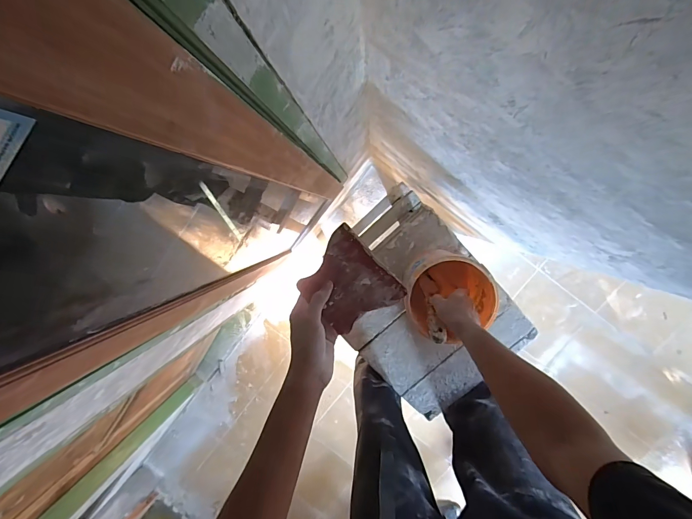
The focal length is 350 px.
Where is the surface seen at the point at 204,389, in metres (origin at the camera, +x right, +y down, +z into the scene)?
(-0.844, 0.778, 2.086)

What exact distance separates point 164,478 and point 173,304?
7.062 ft

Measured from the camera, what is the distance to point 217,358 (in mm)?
2052

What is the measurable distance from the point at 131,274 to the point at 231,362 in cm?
76.9

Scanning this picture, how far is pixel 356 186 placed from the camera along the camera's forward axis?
6.034ft

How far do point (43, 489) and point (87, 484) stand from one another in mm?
241

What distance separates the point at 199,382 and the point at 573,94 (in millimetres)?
2219

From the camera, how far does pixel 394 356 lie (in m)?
0.84

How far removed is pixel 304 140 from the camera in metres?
0.60

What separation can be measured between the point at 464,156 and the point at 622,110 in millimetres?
388

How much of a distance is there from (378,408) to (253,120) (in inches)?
23.15

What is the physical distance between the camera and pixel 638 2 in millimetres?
210

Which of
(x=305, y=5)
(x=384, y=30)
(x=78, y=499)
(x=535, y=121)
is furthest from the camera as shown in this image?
(x=78, y=499)

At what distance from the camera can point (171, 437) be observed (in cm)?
210.0

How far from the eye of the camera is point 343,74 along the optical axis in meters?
0.55

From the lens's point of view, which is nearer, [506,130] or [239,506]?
[239,506]

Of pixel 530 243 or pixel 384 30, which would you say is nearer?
pixel 384 30

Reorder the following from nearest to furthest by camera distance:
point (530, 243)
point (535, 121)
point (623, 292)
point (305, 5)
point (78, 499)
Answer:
point (305, 5)
point (535, 121)
point (530, 243)
point (78, 499)
point (623, 292)

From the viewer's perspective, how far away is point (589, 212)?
0.51 meters

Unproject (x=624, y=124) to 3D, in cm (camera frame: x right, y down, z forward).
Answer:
(24.4, -11.8, 30.6)

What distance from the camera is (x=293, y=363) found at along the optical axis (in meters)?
0.41

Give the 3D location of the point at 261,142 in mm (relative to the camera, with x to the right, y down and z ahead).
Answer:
(-109, -151, 452)

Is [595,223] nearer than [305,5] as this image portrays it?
No
